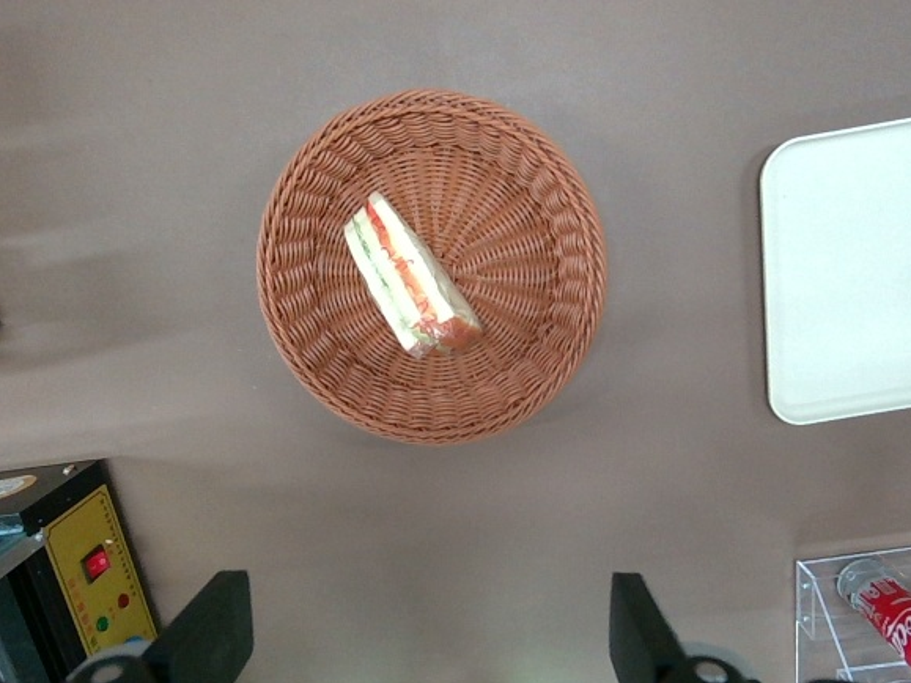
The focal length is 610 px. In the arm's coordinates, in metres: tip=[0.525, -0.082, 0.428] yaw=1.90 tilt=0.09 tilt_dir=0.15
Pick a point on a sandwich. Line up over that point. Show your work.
Sandwich: pixel (409, 282)
Going straight down, the gripper lands at: (471, 337)
Gap right in the picture ≈ -0.045 m
Gap up in the picture ≈ 0.052 m
Picture right, in the arm's axes = (cos(yaw), sin(yaw)) = (cos(1.90), sin(1.90)) = (-0.323, 0.946)
Picture up, in the arm's axes = (-sin(yaw), cos(yaw)) = (-0.946, -0.323)
Move = gap right * picture right + gap up * picture up = -0.045 * (-0.323, 0.946) + 0.052 * (-0.946, -0.323) = (-0.035, -0.059) m
Goal = tip + move = (0.525, -0.082) + (-0.035, -0.059) = (0.490, -0.141) m
Length of the move = sqrt((-0.035)^2 + (-0.059)^2) = 0.069 m
Lined up before moving (within 0.02 m)? 0.069 >= 0.02, so no
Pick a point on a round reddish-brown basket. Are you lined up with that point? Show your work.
Round reddish-brown basket: pixel (523, 353)
Going straight down, the gripper lands at: (471, 337)
Gap right in the picture ≈ 0.047 m
Gap up in the picture ≈ -0.021 m
Picture right, in the arm's axes = (cos(yaw), sin(yaw)) = (cos(1.90), sin(1.90)) = (-0.323, 0.946)
Picture up, in the arm's axes = (-sin(yaw), cos(yaw)) = (-0.946, -0.323)
Move = gap right * picture right + gap up * picture up = 0.047 * (-0.323, 0.946) + (-0.021) * (-0.946, -0.323) = (0.005, 0.051) m
Goal = tip + move = (0.525, -0.082) + (0.005, 0.051) = (0.530, -0.031) m
Length of the move = sqrt(0.005^2 + 0.051^2) = 0.051 m
Lined up (within 0.02 m)? 0.051 >= 0.02, so no
